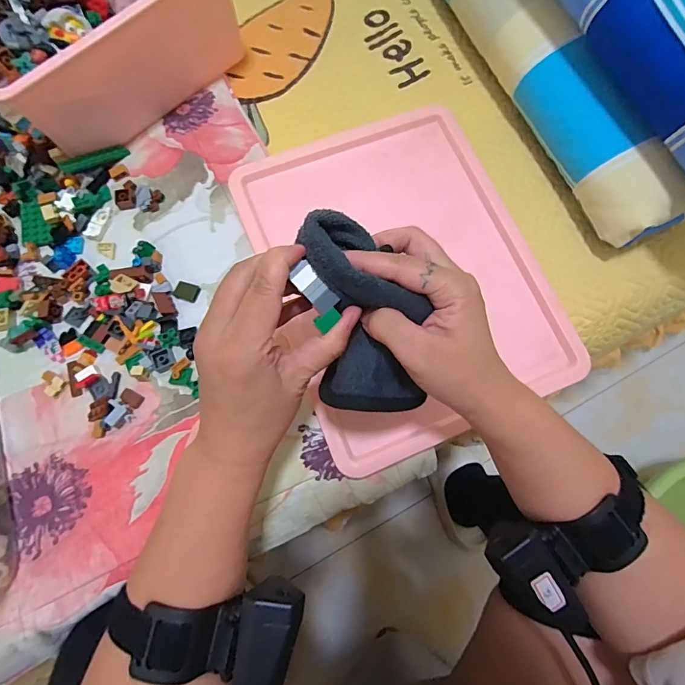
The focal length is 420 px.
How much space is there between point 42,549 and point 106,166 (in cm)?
34.7

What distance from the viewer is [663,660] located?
0.238 m

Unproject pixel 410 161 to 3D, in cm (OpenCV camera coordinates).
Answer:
(6.8, -18.2, 41.7)

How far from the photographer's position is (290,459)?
13.75 inches

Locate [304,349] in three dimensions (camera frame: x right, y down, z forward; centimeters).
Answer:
(-2.3, 0.4, 26.3)

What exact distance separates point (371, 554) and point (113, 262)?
0.645 meters

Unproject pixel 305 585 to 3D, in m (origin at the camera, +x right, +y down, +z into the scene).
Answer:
(-0.062, 0.418, 0.740)

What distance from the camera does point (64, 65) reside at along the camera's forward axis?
0.351 meters

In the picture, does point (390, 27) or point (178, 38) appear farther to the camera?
point (390, 27)

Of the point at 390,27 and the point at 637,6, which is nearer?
the point at 637,6

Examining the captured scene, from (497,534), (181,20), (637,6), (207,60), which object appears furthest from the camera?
(207,60)

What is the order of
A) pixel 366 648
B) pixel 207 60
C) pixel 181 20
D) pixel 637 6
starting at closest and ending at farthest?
1. pixel 637 6
2. pixel 181 20
3. pixel 207 60
4. pixel 366 648

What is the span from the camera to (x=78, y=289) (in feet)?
1.277

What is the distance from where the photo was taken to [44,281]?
0.394 metres

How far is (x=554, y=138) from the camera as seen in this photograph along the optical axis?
0.380 m

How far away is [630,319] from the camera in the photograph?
0.399 metres

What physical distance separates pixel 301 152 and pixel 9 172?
11.37 inches

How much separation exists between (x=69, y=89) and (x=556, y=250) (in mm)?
454

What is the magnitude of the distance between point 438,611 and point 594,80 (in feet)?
2.566

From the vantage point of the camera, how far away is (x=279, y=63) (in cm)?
46.0

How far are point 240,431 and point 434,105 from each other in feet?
1.238

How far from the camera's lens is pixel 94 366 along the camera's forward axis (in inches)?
14.56
